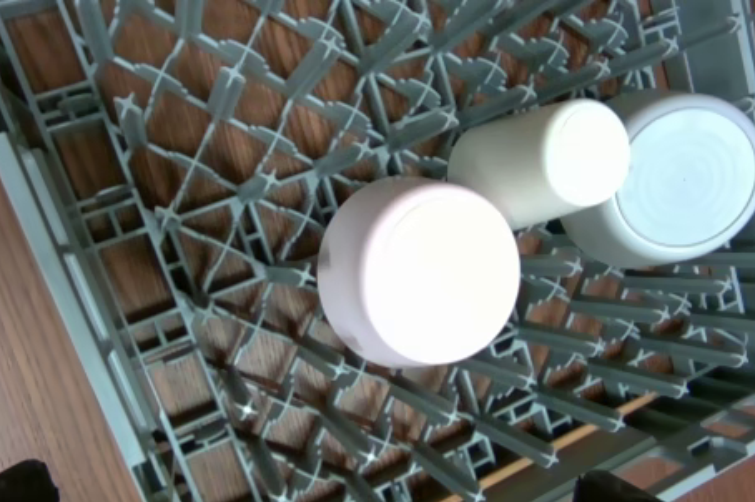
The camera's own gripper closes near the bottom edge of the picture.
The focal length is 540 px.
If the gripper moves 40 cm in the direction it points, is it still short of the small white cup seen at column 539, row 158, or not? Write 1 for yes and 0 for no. 0
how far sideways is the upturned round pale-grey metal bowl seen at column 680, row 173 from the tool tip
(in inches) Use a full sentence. The lateral move that lines the hand up with the upturned round pale-grey metal bowl seen at column 680, row 173 is 8.6 in right.
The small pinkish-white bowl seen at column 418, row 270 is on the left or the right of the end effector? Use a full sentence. Relative to the gripper, the small pinkish-white bowl seen at column 418, row 270 is on the right.
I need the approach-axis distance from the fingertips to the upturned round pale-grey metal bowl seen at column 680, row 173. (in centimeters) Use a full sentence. The approach depth from the fingertips to the upturned round pale-grey metal bowl seen at column 680, row 173 is about 25.0 cm.
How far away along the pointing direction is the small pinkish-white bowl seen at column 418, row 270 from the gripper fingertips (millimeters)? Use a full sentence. The approach depth from the fingertips to the small pinkish-white bowl seen at column 418, row 270 is about 196 mm.
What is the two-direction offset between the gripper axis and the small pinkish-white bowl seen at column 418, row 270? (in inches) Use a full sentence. To line the gripper up with the small pinkish-white bowl seen at column 418, row 270 in its own frame, it should move 2.2 in right and 1.6 in down.
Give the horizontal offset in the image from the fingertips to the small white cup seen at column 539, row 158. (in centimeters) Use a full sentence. In the left-right direction, the small white cup seen at column 539, row 158 is displaced from the claw by 12.0 cm right.
